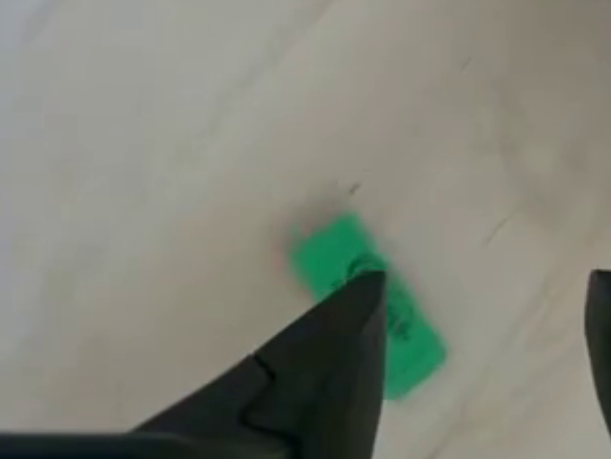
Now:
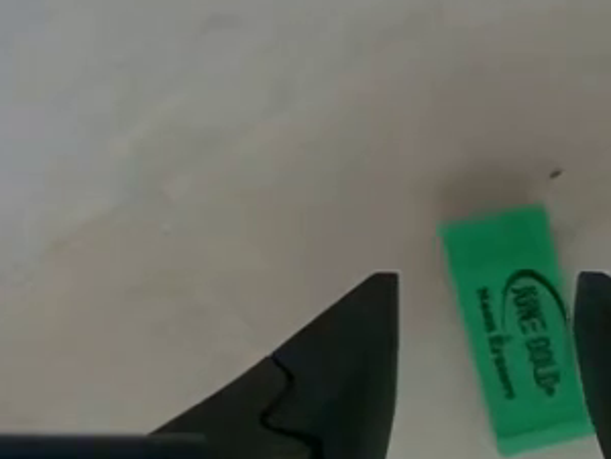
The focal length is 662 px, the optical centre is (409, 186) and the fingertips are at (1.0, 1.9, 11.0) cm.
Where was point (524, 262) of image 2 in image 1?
[354, 251]
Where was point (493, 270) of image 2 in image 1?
[336, 265]
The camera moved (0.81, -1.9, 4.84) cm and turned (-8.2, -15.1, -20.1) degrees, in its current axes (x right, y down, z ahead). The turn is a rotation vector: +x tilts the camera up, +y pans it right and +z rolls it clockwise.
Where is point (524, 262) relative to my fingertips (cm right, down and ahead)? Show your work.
In image 1: (354, 251)
Lens distortion: small
Corrected for the turn = (354, 251) rotated by (8.2, 15.1, 20.1) degrees = (524, 165)
Parallax in y = 165 − 262 = -97 px
Pixels from centre = 165 − 186 = -21 px
Depth = (focal length × move down − pixels from centre × move ahead) ÷ parallax = (662 × (-1.9) − (-21) × 4.84) ÷ (-97) = (-1257.8 − (-101.64)) ÷ (-97) = -1156.16 ÷ (-97) = 11.9 cm
Right of the camera = (x − centre x) × depth ÷ focal length = (524 − 409) × 11.9 ÷ 662 = 2.1 cm
Down from the camera = (y − centre y) × depth ÷ focal length = (262 − 186) × 11.9 ÷ 662 = 1.4 cm
Offset = (right, down, depth) − fingertips = (2.1, 1.4, 11.9) − (1.0, 1.9, 11.0) = (1.1, -0.5, 0.9) cm
Between the fingers? maybe
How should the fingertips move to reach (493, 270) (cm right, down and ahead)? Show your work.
In image 1: (336, 265)
Lens distortion: small
Corrected for the turn = (336, 265) rotated by (8.2, 15.1, 20.1) degrees = (502, 172)
Parallax in y = 172 − 270 = -98 px
Pixels from centre = 172 − 186 = -14 px
Depth = (focal length × move down − pixels from centre × move ahead) ÷ parallax = (662 × (-1.9) − (-14) × 4.84) ÷ (-98) = (-1257.8 − (-67.76)) ÷ (-98) = -1190.04 ÷ (-98) = 12.1 cm
Right of the camera = (x − centre x) × depth ÷ focal length = (493 − 409) × 12.1 ÷ 662 = 1.5 cm
Down from the camera = (y − centre y) × depth ÷ focal length = (270 − 186) × 12.1 ÷ 662 = 1.5 cm
Offset = (right, down, depth) − fingertips = (1.5, 1.5, 12.1) − (1.0, 1.9, 11.0) = (0.5, -0.4, 1.1) cm
Between the fingers? maybe
